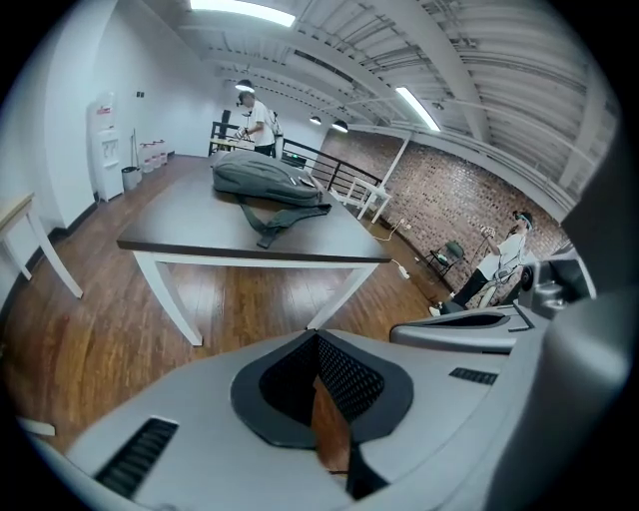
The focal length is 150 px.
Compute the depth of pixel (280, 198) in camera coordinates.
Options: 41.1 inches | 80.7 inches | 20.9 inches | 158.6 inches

20.9 inches

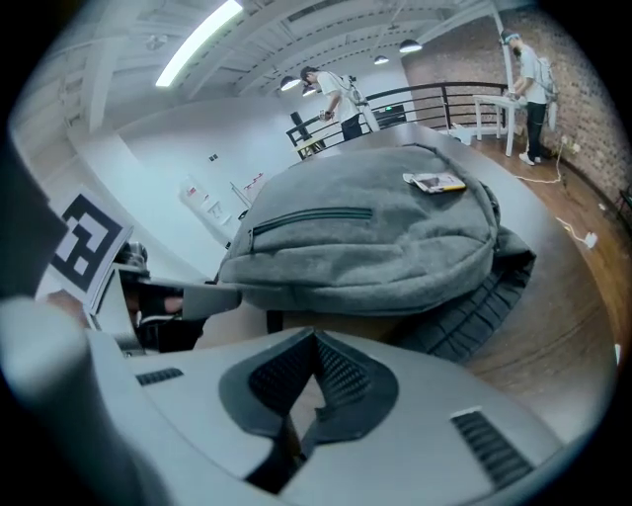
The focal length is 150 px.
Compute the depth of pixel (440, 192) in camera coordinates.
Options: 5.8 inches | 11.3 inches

5.8 inches

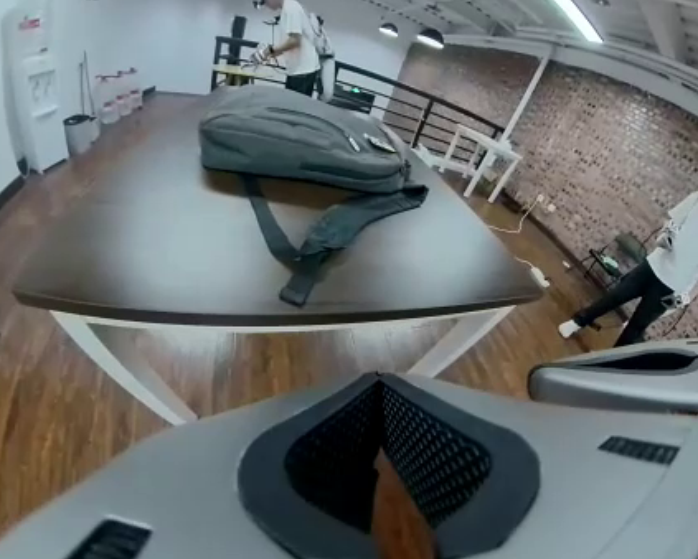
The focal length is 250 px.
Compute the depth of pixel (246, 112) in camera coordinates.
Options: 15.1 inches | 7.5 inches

15.1 inches

